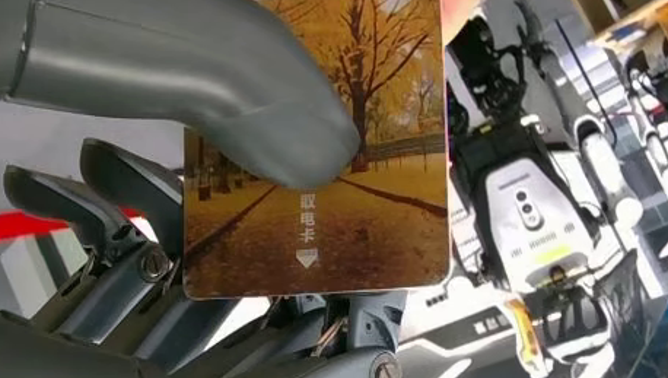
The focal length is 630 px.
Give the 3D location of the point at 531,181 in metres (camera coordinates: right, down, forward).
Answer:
(0.632, -0.021, 2.013)

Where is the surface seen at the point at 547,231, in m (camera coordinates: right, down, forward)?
(0.674, 0.135, 1.970)

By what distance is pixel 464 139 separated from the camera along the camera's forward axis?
6.906 feet

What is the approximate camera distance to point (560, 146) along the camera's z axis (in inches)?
85.28

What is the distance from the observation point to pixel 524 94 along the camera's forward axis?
7.248ft

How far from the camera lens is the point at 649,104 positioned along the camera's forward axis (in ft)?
14.013

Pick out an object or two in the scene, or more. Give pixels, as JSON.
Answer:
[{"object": "room key", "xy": [393, 203]}]

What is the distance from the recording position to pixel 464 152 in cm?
209.1

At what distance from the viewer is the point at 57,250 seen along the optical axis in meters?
3.445

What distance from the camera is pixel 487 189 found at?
79.97 inches

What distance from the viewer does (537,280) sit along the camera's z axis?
2043 mm
